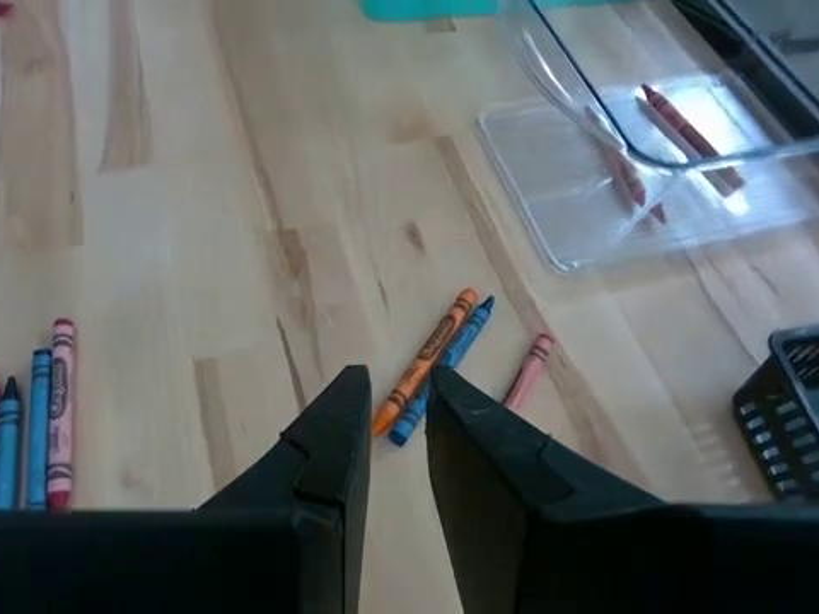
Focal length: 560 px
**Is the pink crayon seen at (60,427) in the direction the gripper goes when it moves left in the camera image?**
Yes.

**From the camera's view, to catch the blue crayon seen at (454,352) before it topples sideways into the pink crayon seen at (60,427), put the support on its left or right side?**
Left.

